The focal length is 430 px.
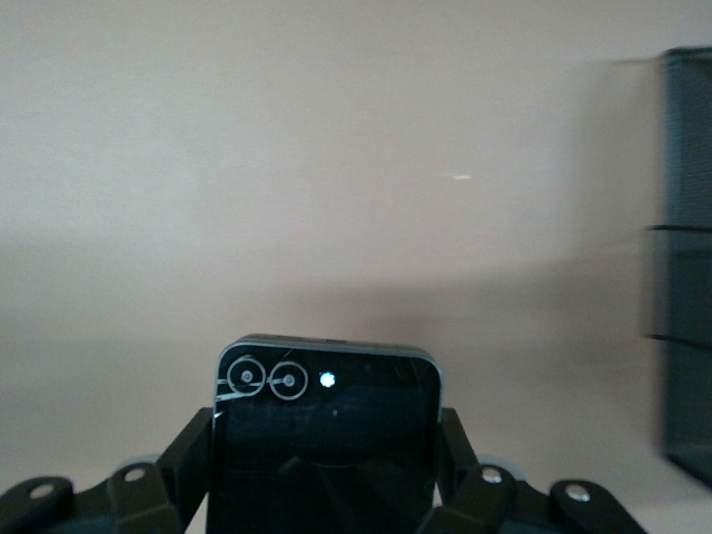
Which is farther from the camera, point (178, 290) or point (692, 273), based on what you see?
point (692, 273)

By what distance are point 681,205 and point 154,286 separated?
40.7 centimetres

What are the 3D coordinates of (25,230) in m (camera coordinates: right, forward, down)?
(-0.231, 0.295, -0.026)

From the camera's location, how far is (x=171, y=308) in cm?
31.0

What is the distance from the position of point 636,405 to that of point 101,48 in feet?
1.605

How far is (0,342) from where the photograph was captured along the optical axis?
299 millimetres

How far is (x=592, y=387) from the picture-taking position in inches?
13.77

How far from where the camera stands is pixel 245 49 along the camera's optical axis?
29.9 centimetres

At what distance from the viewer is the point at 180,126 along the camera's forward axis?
0.983 ft

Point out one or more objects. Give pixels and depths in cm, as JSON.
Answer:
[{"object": "small squarish black phone", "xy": [322, 438], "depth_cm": 14.0}]

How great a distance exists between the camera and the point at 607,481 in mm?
359

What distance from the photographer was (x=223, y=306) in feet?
1.028

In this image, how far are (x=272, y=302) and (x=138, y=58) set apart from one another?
192 mm

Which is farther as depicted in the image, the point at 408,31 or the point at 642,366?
the point at 642,366

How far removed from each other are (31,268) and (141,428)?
0.451 ft

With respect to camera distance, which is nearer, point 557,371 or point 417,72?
point 417,72

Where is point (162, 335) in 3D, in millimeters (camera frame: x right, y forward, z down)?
(-142, 311, 48)

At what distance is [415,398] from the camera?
0.463ft
